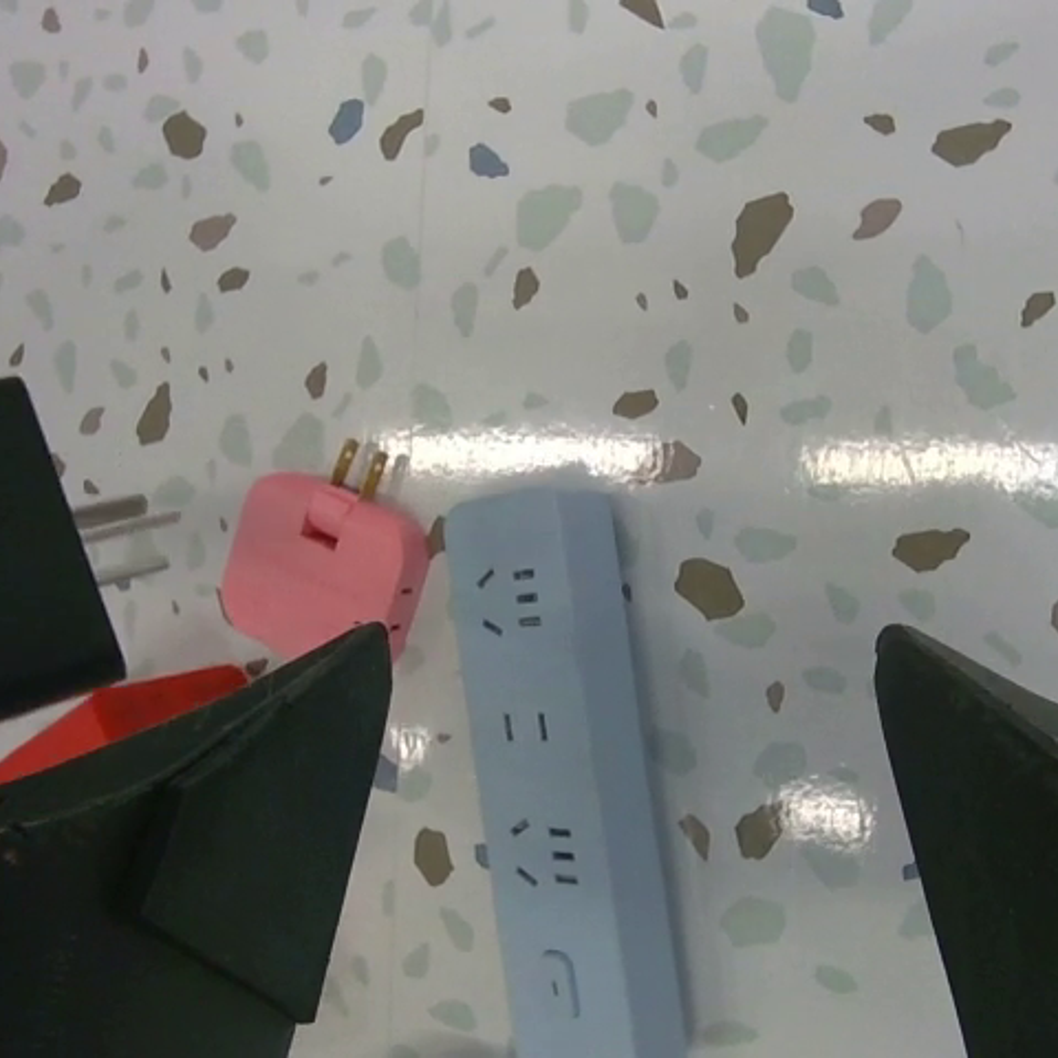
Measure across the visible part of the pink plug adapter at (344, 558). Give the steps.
True size: about 6.7 cm
Opposite edges: (238, 525), (423, 584)
Size in pixels = sqrt((423 - 238)^2 + (584 - 525)^2) = 194 px
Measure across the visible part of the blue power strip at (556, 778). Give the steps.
True size: about 4.8 cm
Opposite edges: (479, 790), (647, 766)
Size in pixels = sqrt((647 - 479)^2 + (790 - 766)^2) = 170 px
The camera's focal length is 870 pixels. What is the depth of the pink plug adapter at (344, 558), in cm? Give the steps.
Distance from the camera = focal length * true size / size in pixels = 870 * 6.7 / 194 = 30.0 cm
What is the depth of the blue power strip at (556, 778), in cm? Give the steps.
Distance from the camera = focal length * true size / size in pixels = 870 * 4.8 / 170 = 24.6 cm
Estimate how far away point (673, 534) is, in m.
0.255
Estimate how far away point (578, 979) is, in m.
0.235
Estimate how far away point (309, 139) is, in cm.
29.4
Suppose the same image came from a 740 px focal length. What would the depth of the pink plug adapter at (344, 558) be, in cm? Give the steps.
Distance from the camera = focal length * true size / size in pixels = 740 * 6.7 / 194 = 25.6 cm
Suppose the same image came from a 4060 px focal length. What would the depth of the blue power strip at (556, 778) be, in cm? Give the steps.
Distance from the camera = focal length * true size / size in pixels = 4060 * 4.8 / 170 = 114.6 cm
